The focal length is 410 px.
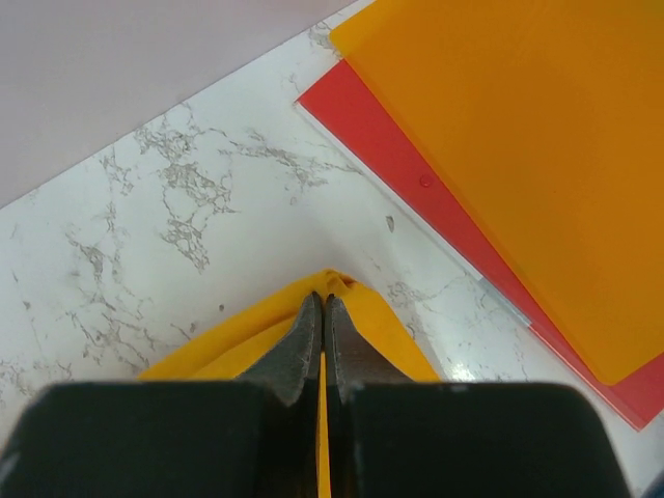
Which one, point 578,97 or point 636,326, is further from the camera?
point 578,97

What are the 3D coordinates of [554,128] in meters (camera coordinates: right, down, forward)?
(0.154, -0.084, 0.276)

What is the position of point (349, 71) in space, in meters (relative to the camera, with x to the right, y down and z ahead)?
(0.014, -0.136, 0.307)

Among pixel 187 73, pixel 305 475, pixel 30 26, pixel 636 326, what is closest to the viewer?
pixel 305 475

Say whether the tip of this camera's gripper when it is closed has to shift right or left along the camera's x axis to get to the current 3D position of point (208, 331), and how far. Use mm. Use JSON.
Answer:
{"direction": "left", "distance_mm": 86}

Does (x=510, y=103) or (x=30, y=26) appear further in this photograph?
(x=510, y=103)

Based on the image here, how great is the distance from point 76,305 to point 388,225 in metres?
0.258

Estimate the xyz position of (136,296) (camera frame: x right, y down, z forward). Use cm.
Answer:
(-15.4, 3.7, 32.0)

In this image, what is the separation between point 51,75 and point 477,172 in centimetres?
28.9

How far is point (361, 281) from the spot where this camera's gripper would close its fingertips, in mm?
149

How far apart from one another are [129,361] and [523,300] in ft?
0.956

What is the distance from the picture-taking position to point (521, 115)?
0.280 meters

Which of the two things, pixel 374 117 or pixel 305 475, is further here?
pixel 374 117

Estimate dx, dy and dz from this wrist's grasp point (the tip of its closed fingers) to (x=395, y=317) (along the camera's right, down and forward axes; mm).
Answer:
(46, 24, 121)

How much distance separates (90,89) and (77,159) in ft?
0.259

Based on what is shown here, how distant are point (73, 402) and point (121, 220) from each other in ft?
1.103

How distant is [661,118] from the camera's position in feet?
0.874

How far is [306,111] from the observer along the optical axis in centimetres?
30.7

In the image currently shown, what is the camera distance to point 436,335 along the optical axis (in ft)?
0.932

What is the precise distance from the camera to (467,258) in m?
0.271

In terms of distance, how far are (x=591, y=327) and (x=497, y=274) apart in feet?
0.213

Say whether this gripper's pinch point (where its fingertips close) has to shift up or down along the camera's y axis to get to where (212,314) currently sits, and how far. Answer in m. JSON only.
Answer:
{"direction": "down", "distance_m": 0.029}

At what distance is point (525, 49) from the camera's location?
0.288 m

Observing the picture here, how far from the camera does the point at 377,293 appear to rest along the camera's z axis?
27.5cm

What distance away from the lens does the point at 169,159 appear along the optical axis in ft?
1.092

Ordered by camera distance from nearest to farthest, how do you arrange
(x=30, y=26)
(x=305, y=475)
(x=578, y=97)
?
(x=305, y=475), (x=30, y=26), (x=578, y=97)

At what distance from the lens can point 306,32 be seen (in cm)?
33.2
